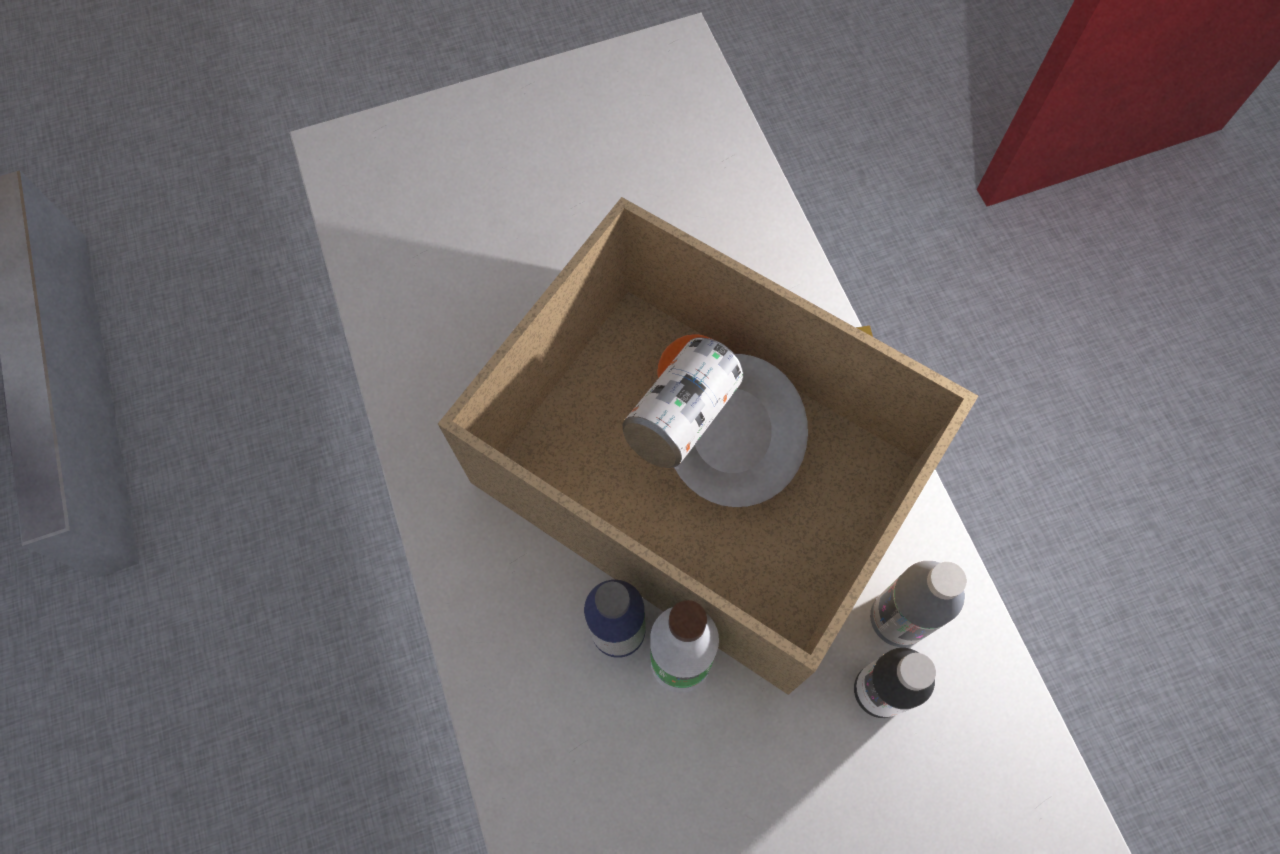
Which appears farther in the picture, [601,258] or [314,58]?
[314,58]

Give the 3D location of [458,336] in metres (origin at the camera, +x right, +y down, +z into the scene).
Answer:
(-0.210, -0.105, 1.097)

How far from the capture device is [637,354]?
1.082 metres

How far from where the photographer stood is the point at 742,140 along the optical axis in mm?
1196

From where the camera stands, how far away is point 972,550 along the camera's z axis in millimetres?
993

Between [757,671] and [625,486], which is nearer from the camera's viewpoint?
[757,671]

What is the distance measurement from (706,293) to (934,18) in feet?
5.393

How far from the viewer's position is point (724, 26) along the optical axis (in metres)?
2.267

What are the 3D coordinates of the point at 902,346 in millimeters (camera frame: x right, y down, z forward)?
(538, -165, 1940)

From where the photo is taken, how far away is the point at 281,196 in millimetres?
2102

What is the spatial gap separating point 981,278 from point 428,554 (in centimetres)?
144.5

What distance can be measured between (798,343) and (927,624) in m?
0.307

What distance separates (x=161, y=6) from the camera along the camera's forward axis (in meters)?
2.317

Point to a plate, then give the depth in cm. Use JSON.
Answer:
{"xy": [750, 440], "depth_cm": 99.7}

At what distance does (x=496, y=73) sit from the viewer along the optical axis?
124.2 centimetres

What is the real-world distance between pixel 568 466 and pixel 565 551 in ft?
0.309

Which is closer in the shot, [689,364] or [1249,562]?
[689,364]

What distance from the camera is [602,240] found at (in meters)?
0.955
